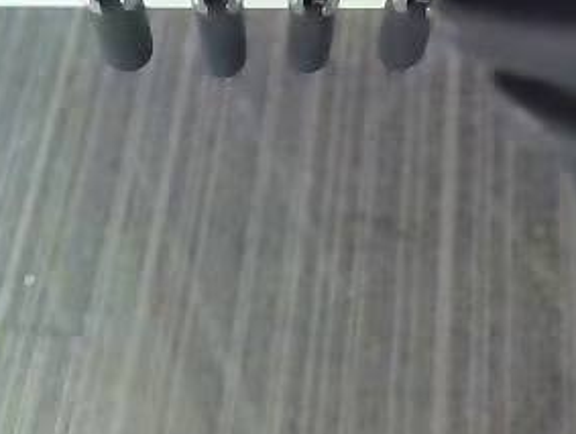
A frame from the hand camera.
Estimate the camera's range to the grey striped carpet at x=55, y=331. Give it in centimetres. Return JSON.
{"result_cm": 64.0}
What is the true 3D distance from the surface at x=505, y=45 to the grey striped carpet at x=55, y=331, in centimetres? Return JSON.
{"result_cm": 63.3}
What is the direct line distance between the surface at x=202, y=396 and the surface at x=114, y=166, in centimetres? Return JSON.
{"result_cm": 24.8}
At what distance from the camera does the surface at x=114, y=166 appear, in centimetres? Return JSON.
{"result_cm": 66.1}
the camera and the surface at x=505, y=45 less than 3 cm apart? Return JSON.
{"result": false}
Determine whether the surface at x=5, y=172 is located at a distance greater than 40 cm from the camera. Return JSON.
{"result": true}
